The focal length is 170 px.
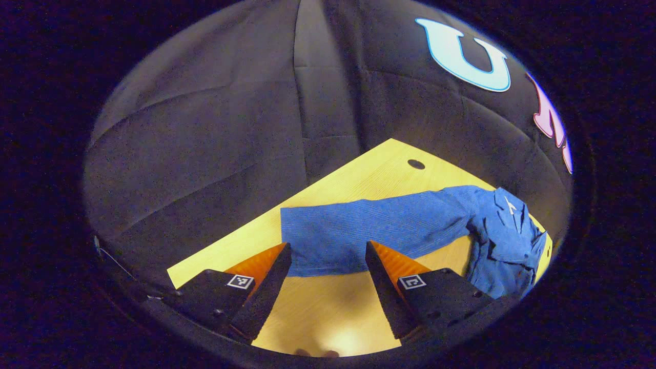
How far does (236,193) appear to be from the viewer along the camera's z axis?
56.0 cm

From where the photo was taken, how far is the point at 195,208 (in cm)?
46.5

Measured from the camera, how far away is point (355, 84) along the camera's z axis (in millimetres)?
487

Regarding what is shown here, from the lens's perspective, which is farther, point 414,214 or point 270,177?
point 270,177

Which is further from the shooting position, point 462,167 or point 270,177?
point 270,177

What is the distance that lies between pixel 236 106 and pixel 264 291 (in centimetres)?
57.1

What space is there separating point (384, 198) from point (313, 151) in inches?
18.07

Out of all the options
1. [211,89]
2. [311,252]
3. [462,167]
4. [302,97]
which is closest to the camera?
[311,252]

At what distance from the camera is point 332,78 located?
47.7cm

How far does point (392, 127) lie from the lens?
52.9 centimetres

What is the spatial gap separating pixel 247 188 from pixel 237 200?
67 millimetres

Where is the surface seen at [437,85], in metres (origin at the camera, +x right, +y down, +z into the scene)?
(0.329, -0.347, 0.305)

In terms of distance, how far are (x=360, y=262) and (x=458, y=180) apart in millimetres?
404

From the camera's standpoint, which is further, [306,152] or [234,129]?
[306,152]

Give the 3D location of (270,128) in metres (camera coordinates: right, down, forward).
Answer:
(-0.204, -0.244, 0.533)

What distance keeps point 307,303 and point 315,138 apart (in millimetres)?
634

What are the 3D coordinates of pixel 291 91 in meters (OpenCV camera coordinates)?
(-0.127, -0.401, 0.491)

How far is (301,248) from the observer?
22.3 cm

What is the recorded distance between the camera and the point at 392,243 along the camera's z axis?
230 millimetres

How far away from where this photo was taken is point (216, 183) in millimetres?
495

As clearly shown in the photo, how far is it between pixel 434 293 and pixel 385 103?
59.8 centimetres

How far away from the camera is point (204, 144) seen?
0.413 m

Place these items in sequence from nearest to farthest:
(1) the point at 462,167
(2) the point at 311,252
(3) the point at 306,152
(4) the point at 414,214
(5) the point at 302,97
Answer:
1. (2) the point at 311,252
2. (4) the point at 414,214
3. (1) the point at 462,167
4. (5) the point at 302,97
5. (3) the point at 306,152
